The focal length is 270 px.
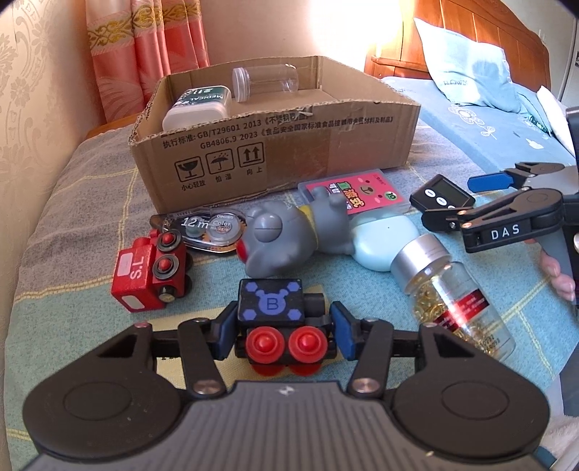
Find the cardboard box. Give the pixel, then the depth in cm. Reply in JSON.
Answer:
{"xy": [326, 145], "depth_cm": 21.3}

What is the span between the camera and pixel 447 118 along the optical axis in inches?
26.45

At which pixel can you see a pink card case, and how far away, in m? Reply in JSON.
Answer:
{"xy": [362, 192], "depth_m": 0.226}

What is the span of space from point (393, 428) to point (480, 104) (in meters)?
1.271

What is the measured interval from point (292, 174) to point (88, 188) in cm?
22.8

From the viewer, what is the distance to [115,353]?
0.237 ft

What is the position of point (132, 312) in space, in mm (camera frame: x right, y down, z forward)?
(-108, 49, 163)

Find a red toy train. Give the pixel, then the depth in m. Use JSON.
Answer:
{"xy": [148, 272], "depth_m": 0.153}

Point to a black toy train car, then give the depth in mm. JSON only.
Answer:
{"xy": [279, 319], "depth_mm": 127}

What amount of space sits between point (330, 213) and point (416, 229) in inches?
2.93

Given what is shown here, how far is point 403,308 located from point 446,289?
4.1 cm

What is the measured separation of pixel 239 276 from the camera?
0.601ft

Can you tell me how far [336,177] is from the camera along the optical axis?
23.9 centimetres

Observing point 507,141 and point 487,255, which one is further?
point 507,141

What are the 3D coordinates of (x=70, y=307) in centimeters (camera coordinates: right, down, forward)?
(-17.1, 5.1, 15.9)

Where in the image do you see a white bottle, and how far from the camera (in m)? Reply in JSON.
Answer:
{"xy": [197, 107], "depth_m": 0.227}

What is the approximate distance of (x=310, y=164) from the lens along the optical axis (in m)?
0.223

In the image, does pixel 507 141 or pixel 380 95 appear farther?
pixel 507 141

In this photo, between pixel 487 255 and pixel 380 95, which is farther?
pixel 380 95

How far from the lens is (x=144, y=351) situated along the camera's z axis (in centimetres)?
7.3

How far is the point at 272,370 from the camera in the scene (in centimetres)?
12.9

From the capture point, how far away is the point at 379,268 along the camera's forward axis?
6.96 inches

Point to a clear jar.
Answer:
[264, 83]
